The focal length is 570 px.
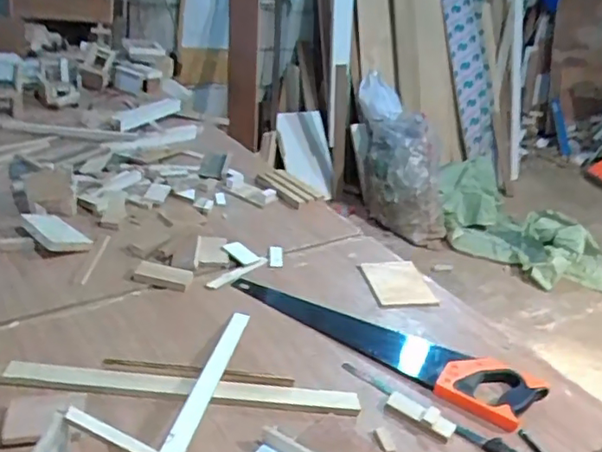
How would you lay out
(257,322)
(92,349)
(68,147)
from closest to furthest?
(92,349) → (257,322) → (68,147)

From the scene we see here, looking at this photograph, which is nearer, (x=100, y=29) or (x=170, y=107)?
(x=170, y=107)

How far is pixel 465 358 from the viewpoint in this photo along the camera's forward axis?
89.5cm

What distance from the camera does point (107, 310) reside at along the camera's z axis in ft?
2.888

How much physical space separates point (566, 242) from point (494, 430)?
2.117m

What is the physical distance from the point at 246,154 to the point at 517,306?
1.515 m

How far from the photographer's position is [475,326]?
1015 mm

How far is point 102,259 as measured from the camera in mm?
1058

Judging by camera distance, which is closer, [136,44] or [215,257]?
[215,257]

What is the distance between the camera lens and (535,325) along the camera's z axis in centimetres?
238.5

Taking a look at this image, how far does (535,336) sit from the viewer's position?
2.318 meters

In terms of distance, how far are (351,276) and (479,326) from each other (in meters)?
0.245

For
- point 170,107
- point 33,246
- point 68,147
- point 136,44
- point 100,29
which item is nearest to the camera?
point 33,246

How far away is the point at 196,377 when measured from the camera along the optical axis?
2.609ft

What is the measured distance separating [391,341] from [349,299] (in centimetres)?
12.4

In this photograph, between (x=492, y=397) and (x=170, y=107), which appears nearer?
(x=492, y=397)

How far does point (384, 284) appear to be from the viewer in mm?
1088

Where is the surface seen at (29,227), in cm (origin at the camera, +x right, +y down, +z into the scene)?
(-50.8, 0.2, 107.7)

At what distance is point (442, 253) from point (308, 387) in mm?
2094

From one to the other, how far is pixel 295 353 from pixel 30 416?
0.367m

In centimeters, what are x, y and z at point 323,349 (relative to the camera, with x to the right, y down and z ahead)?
(3.5, 19.3, 90.1)

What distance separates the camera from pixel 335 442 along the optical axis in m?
0.731

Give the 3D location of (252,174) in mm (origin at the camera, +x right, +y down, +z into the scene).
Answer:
(-123, -130, 1447)
